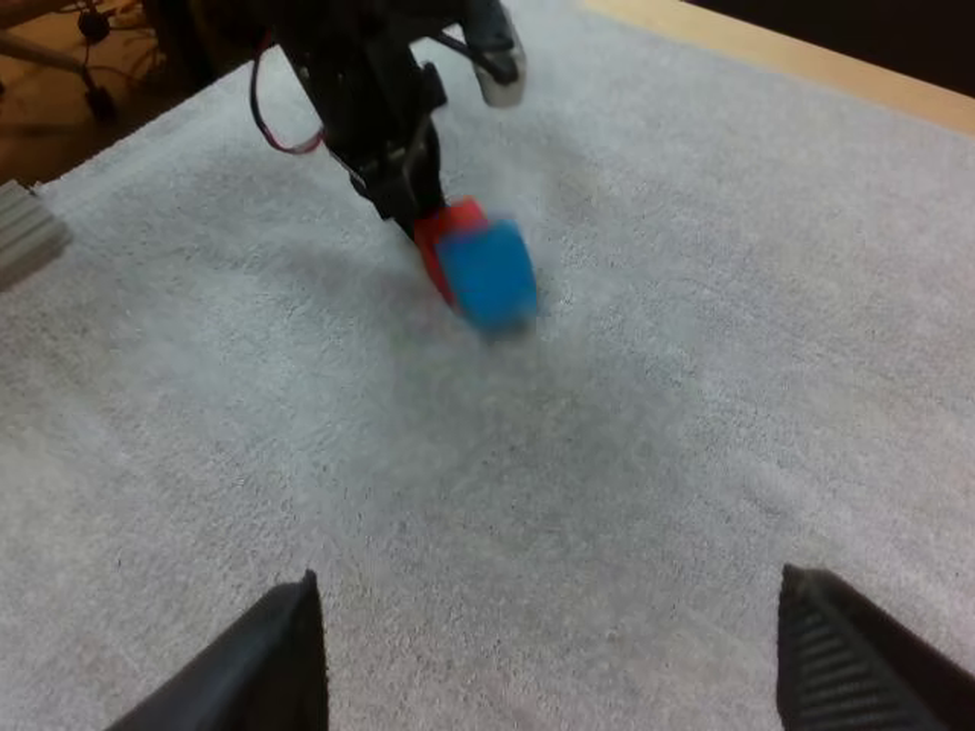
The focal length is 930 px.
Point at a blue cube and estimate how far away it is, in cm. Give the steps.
Pixel: (491, 273)
Edges: (451, 290), (531, 263)
Apparent size = √((531 − 451)² + (290 − 263)²) = 84 px
Real size ≈ 4.5 cm
Depth = focal length × real size / apparent size = 930 × 4.5 / 84 = 49.8 cm
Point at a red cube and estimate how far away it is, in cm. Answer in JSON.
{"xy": [445, 230], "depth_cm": 50.5}
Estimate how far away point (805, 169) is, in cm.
57.4
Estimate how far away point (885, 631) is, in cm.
9.4
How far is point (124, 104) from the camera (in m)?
2.07
